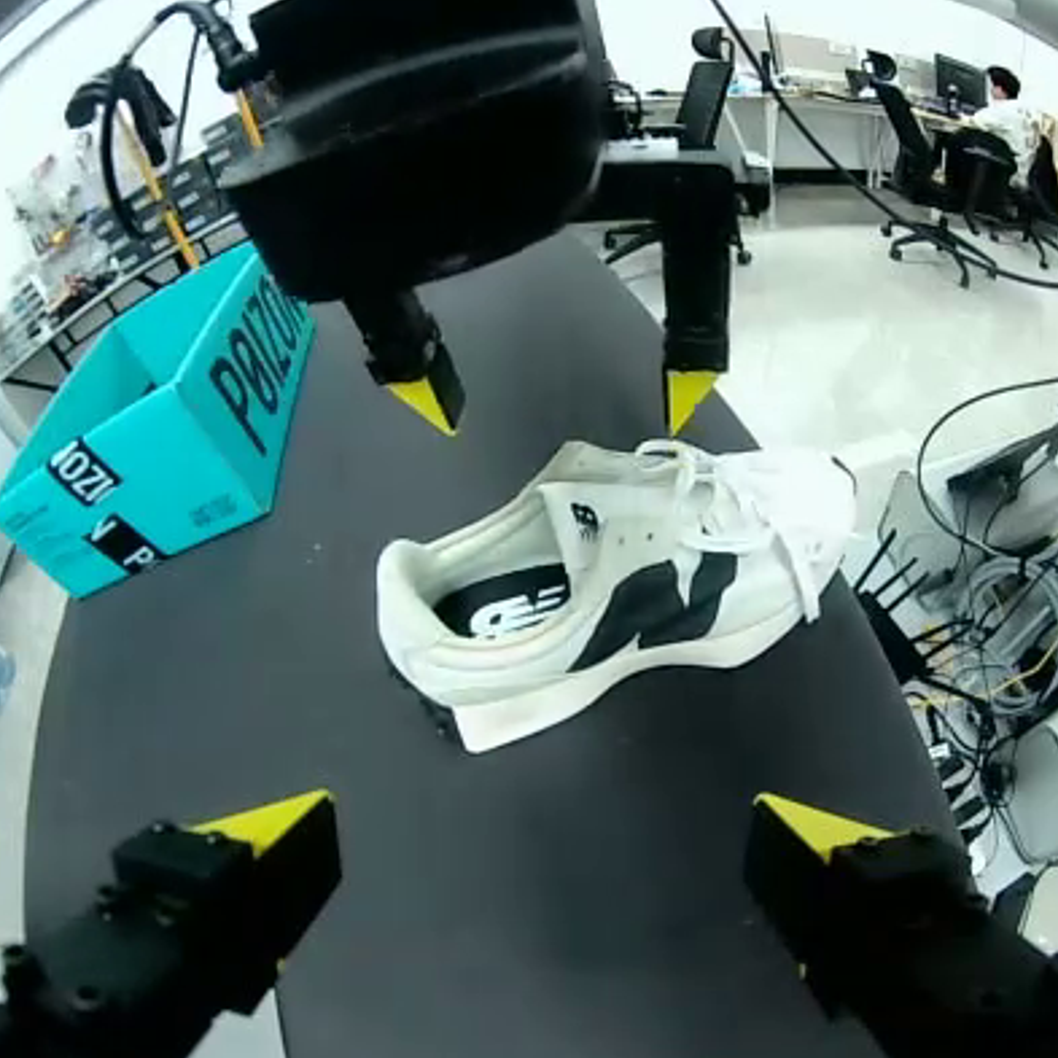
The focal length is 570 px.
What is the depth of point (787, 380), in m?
1.563
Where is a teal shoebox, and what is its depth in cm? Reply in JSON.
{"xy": [154, 450], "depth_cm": 37.1}
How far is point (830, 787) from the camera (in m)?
0.262
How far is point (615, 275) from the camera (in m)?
0.597
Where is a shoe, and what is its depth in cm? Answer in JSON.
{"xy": [663, 553], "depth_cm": 26.5}
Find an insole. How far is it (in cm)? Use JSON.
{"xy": [507, 604], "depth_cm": 31.1}
